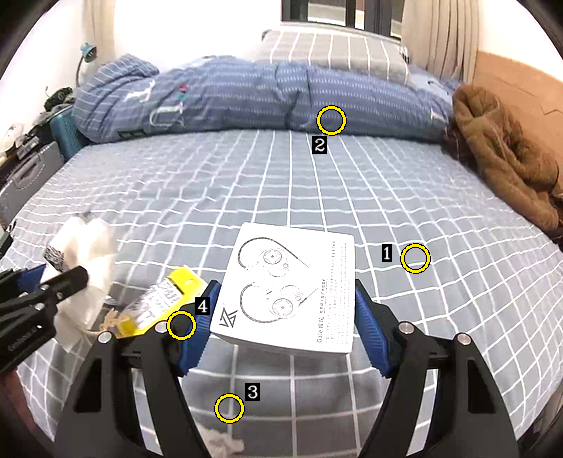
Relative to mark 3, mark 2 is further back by 462 mm.
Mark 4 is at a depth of 73 mm.
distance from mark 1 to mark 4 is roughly 275 mm
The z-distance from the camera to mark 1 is 250 mm.
